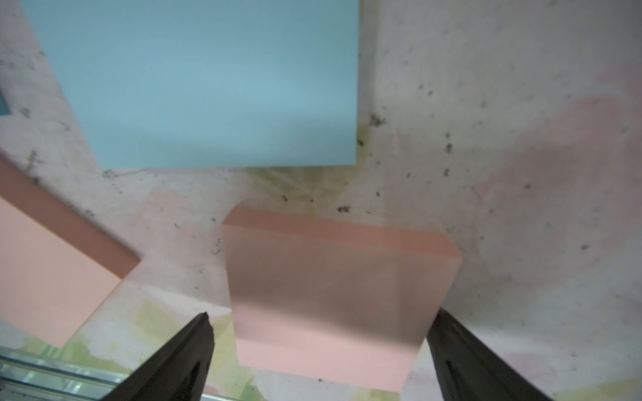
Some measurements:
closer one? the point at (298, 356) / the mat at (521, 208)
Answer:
mat at (521, 208)
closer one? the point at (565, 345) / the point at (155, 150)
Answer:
point at (155, 150)
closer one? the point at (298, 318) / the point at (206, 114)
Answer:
point at (206, 114)
